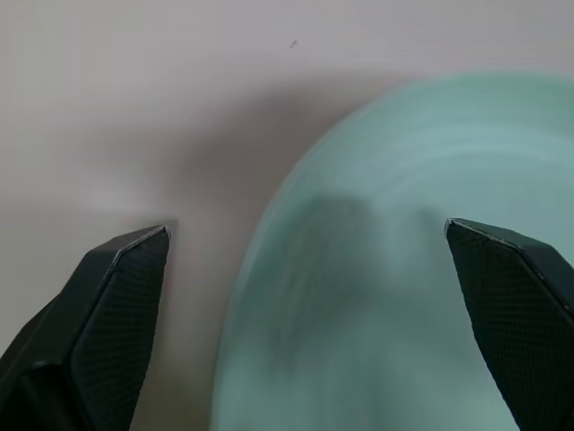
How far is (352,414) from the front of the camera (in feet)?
0.328

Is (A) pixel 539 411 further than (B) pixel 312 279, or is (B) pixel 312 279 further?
(B) pixel 312 279

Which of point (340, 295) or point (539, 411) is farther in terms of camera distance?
point (340, 295)

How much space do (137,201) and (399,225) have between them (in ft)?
0.239

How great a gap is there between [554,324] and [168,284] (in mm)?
81

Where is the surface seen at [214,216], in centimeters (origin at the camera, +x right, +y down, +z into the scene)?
(-2.0, 0.0, 11.0)

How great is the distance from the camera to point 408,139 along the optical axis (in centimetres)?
12.5

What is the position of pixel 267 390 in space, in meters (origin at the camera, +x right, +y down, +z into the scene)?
(-0.005, 0.041, 0.095)

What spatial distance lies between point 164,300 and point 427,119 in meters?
0.097

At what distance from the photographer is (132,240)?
0.080 metres

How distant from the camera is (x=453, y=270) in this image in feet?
0.373

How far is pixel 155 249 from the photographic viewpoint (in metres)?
0.087

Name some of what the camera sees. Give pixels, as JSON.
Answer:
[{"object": "green plate", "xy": [441, 304]}]

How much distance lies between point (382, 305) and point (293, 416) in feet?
0.119

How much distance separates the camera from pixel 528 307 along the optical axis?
74 millimetres

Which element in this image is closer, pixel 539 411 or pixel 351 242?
pixel 539 411

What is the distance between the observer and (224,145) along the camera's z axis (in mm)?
120

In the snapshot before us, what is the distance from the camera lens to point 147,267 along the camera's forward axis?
0.083 m
